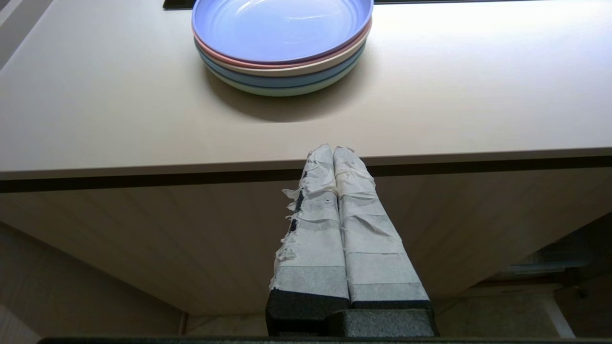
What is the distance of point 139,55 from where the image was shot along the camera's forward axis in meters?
0.340

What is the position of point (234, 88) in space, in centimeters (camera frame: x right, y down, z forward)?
(-7.4, -8.9, 31.4)

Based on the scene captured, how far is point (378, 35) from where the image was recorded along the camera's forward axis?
0.349 meters

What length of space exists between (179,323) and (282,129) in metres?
0.841

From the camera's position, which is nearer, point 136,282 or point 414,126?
point 414,126

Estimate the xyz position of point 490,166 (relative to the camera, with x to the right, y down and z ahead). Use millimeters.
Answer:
(178, -10, 300)

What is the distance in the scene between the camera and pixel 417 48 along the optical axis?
0.338 metres

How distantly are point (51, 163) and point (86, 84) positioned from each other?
0.312 ft

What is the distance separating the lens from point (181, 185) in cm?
29.6

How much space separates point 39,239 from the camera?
421 millimetres

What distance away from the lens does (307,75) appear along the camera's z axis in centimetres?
26.8

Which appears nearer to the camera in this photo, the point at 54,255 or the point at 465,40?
the point at 465,40

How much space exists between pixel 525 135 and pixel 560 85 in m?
0.080

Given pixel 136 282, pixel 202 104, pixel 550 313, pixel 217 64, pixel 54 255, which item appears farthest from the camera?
pixel 550 313

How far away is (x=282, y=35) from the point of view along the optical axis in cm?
31.6

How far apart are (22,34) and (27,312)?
0.368m

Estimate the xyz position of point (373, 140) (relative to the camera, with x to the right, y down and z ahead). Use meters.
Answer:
(0.061, -0.033, 0.283)

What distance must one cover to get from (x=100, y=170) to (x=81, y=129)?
0.175 feet

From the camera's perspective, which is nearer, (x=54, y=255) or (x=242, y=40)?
(x=242, y=40)

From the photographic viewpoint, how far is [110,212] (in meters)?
0.343

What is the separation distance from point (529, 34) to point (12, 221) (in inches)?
24.57

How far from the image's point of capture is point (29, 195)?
302 millimetres

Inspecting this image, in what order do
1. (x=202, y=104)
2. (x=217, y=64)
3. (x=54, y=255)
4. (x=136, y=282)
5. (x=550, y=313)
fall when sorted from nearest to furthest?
(x=217, y=64)
(x=202, y=104)
(x=54, y=255)
(x=136, y=282)
(x=550, y=313)
